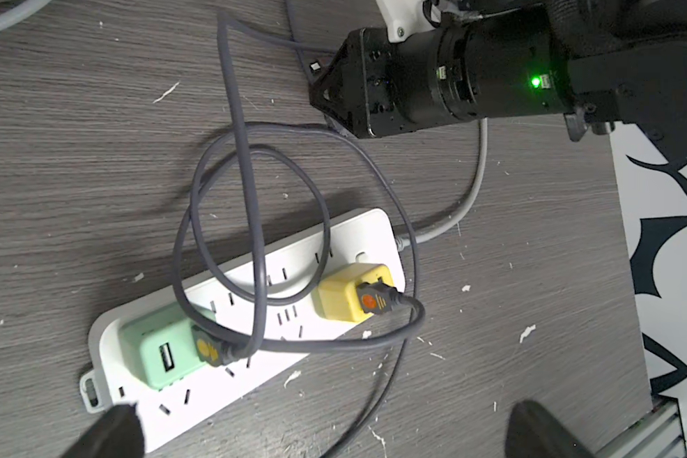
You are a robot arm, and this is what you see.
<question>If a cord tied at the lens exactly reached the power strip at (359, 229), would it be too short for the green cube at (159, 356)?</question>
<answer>no</answer>
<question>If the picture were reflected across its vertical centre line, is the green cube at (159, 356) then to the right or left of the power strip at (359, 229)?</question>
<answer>right</answer>
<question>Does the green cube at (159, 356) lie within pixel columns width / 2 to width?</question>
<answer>no</answer>
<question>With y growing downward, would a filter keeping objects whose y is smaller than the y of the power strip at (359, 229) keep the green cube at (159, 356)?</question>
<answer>no</answer>
